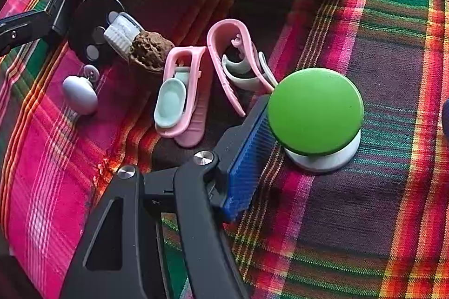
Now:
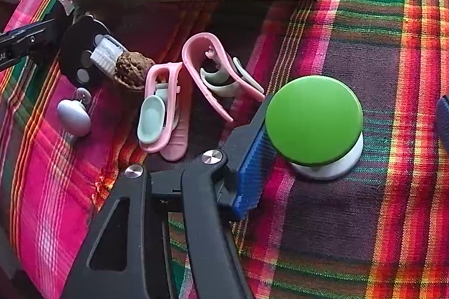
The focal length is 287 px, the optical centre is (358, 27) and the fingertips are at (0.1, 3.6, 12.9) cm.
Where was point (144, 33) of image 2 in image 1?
[157, 13]
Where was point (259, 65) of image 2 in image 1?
[283, 56]
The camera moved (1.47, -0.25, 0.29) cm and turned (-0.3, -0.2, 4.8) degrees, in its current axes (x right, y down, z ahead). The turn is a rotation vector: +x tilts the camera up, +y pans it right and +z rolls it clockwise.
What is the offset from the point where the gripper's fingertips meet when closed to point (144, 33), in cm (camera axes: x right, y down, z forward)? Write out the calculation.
Same point in image 1: (157, 13)
Lens distortion: too large to triangulate
Depth ≈ 15.4 cm
Right of the camera ≈ -14.5 cm
Down from the camera ≈ 0.4 cm
Offset = (right, down, depth) − fingertips = (-14.5, 0.4, 15.4) − (0.1, 3.6, 12.9) = (-14.6, -3.2, 2.5) cm
Is that point where the fingertips would close? no
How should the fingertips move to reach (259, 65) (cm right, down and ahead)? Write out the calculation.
Same point in image 1: (283, 56)
Lens distortion: too large to triangulate
Depth ≈ 14.0 cm
Right of the camera ≈ -5.1 cm
Down from the camera ≈ 2.0 cm
Offset = (right, down, depth) − fingertips = (-5.1, 2.0, 14.0) − (0.1, 3.6, 12.9) = (-5.2, -1.6, 1.1) cm
Is that point where the fingertips would close? no
